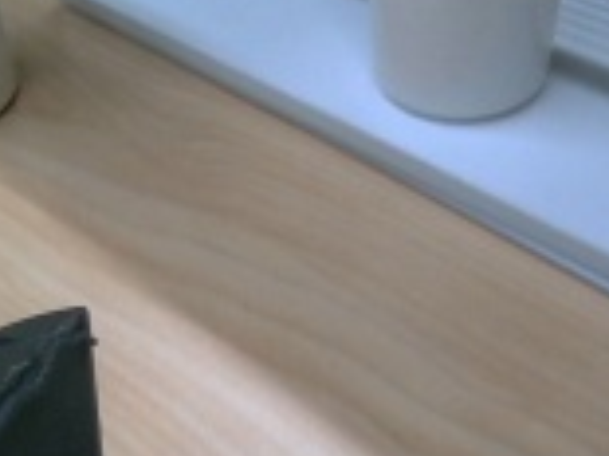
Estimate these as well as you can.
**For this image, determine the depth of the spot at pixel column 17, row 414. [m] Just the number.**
0.072

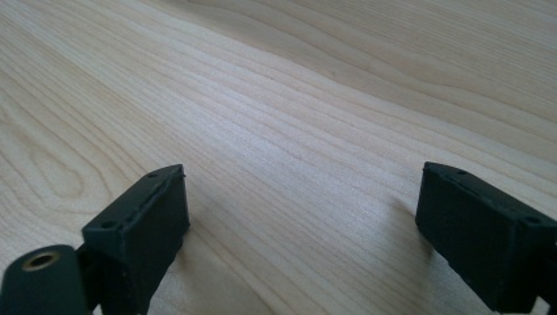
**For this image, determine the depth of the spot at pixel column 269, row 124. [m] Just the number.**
0.121

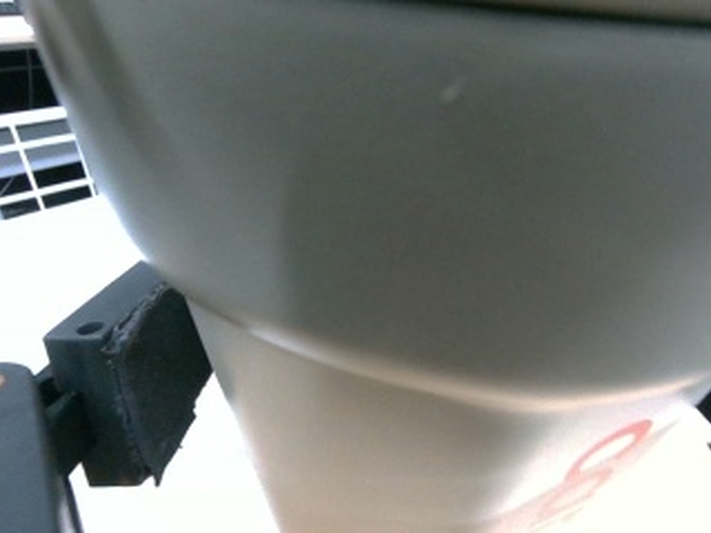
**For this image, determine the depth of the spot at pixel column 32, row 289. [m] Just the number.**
0.227

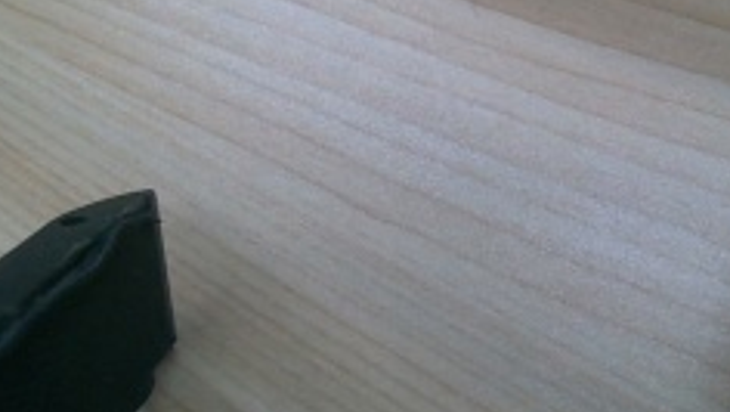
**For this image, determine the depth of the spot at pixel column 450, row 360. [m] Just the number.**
0.095

